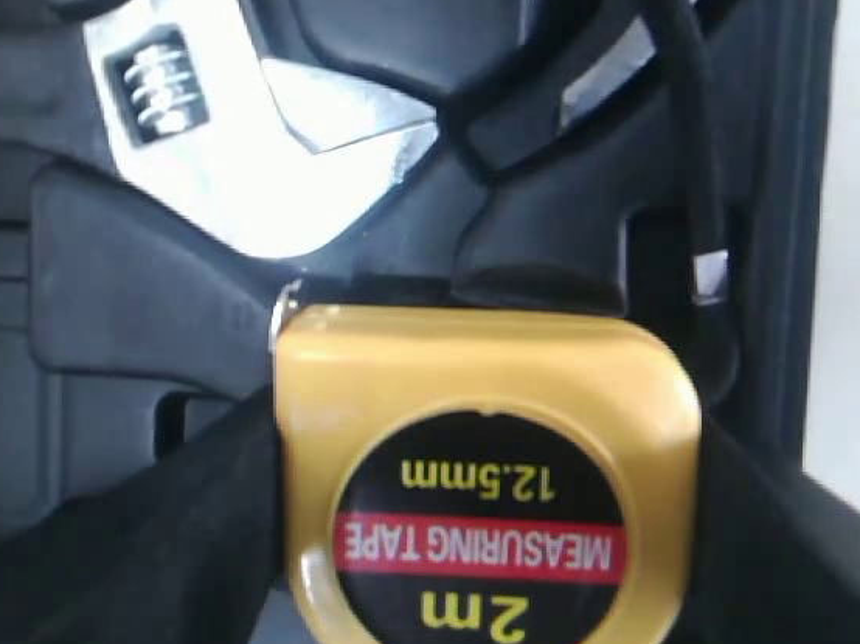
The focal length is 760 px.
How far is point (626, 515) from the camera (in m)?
0.082
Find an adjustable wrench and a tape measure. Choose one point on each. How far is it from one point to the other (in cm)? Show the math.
Adjustable wrench: at (213, 124), depth ≈ 11.4 cm
Tape measure: at (483, 497), depth ≈ 9.6 cm
Difference in the image plane ≈ 6.4 cm
Depth difference = 11.4 - 9.6 = 1.8 cm
Distance = sqrt(difference in the image plane^2 + depth difference^2) = sqrt(6.4^2 + 1.8^2) = 6.6 cm
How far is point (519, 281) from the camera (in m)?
0.115
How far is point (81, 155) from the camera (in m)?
0.119
